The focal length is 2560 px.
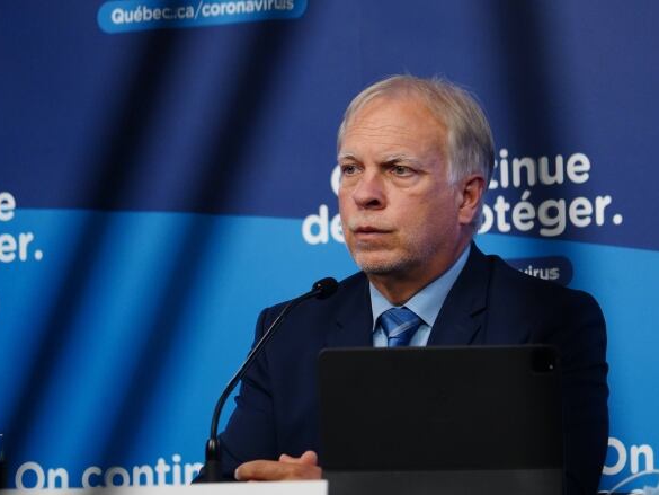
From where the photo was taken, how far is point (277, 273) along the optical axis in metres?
7.43

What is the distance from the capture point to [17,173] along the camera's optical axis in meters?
7.95

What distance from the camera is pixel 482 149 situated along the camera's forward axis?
5749 mm

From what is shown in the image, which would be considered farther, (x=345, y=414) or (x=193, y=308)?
(x=193, y=308)

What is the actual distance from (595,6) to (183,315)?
61.3 inches

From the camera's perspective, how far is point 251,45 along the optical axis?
296 inches

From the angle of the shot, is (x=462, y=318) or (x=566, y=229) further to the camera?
(x=566, y=229)

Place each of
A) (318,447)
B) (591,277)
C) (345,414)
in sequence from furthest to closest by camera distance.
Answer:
(591,277)
(318,447)
(345,414)

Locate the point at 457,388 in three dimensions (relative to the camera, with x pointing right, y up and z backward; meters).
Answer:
(0.17, -0.19, -3.43)

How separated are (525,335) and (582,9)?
1.95 metres

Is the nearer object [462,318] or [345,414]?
[345,414]

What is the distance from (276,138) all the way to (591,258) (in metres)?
1.07

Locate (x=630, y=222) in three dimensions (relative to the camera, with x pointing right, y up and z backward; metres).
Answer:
(0.81, 0.07, -6.84)

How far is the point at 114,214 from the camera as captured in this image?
25.2 ft

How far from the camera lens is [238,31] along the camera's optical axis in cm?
756

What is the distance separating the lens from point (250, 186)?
7.46 metres

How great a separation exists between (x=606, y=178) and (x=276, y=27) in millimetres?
1179

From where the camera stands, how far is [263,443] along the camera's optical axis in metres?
5.37

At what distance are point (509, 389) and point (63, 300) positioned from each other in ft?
14.6

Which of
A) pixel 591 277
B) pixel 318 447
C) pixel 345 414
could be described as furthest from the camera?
pixel 591 277

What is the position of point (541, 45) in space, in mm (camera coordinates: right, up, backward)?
(580, 553, -6999)

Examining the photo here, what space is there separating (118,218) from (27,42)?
2.35ft

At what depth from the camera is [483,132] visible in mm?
5706
